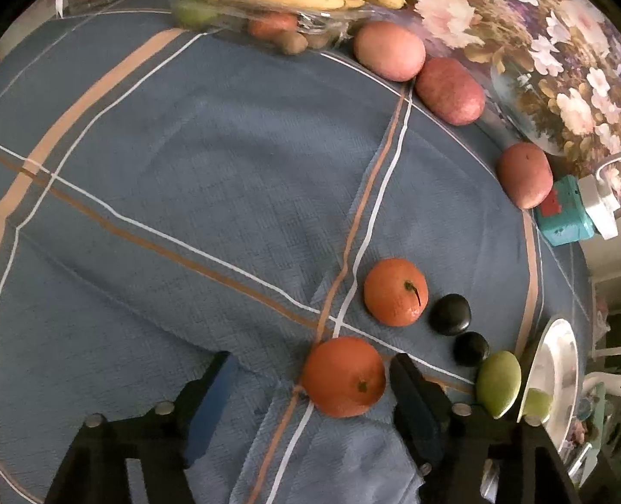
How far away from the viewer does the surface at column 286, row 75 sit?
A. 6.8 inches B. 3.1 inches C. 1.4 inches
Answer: A.
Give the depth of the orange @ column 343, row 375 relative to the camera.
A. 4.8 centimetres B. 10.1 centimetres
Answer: B.
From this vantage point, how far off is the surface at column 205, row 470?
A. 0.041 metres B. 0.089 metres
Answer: B.
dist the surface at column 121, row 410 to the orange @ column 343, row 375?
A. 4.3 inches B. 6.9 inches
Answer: A.
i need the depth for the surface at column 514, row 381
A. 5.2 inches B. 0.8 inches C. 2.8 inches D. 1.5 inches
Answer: A.
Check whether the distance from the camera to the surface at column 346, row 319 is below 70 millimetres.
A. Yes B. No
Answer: B.
